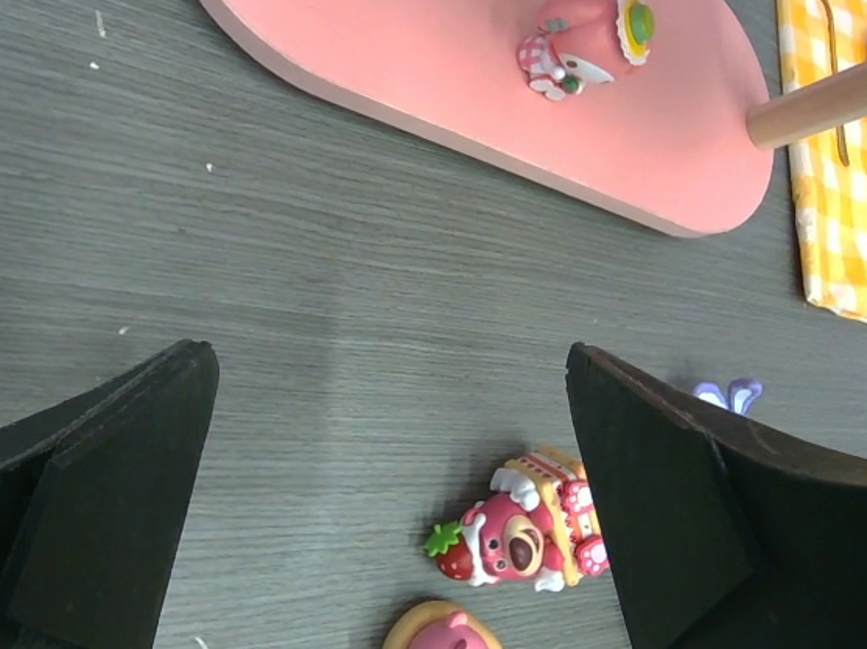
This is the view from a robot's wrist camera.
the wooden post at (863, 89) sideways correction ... right 0.263 m
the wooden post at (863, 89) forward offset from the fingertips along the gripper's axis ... 0.214 m
